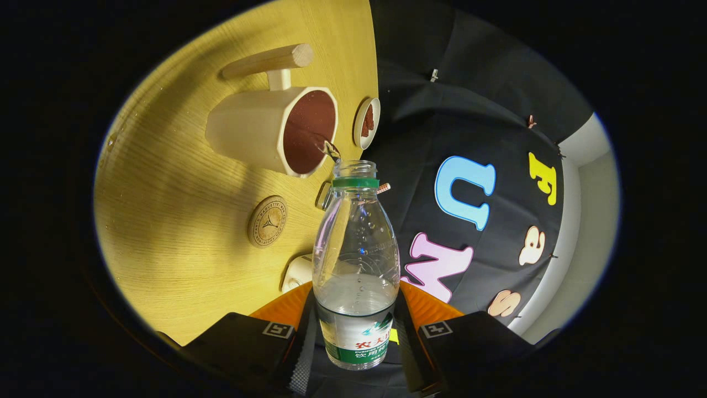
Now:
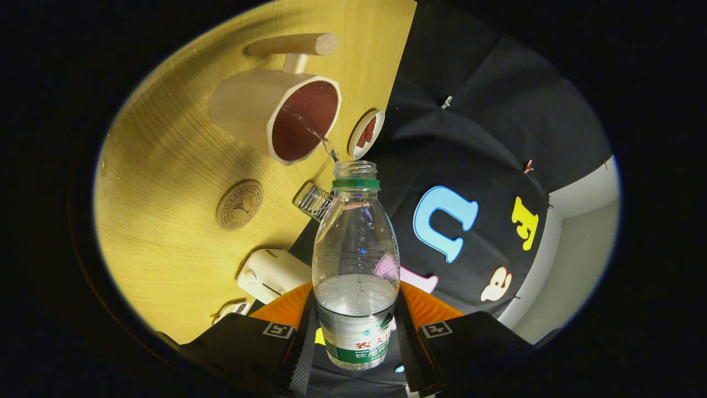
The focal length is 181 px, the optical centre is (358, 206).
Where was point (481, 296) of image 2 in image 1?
[519, 260]
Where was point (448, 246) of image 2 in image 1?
[475, 214]
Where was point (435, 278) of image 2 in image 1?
[470, 249]
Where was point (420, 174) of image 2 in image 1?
[429, 149]
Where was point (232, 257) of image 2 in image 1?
[273, 271]
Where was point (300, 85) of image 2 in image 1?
[295, 101]
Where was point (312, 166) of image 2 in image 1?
[326, 168]
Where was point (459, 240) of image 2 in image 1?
[485, 205]
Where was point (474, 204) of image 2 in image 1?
[490, 168]
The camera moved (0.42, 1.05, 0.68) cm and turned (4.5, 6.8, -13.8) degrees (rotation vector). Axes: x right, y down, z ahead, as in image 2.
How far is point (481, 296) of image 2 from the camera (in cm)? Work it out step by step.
Match in image 1: (519, 260)
Lens distortion: too large to triangulate
Depth: about 65.6 cm
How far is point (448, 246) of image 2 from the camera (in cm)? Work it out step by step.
Match in image 1: (475, 214)
Lens distortion: too large to triangulate
Depth: about 69.3 cm
